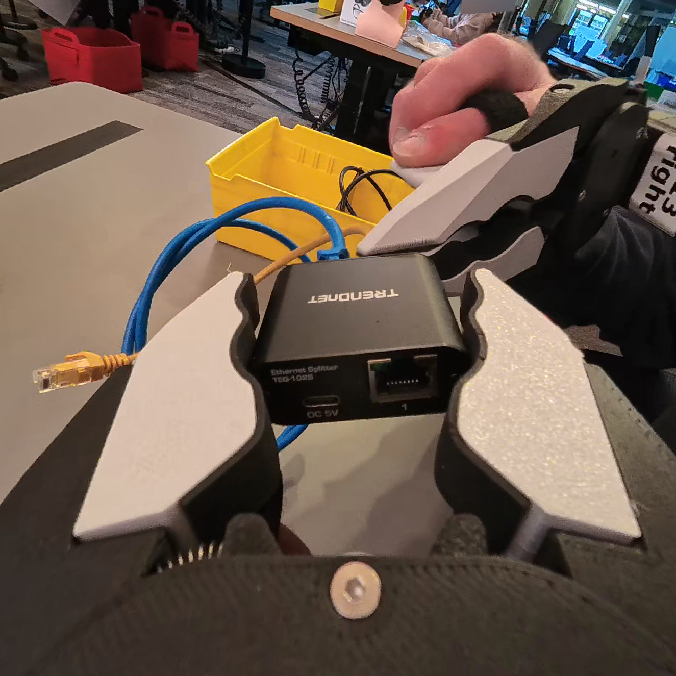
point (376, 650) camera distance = 4.7 centimeters
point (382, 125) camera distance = 307.0 centimeters
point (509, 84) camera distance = 17.3 centimeters
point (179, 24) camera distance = 284.0 centimeters
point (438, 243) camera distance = 13.9 centimeters
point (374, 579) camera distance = 5.3 centimeters
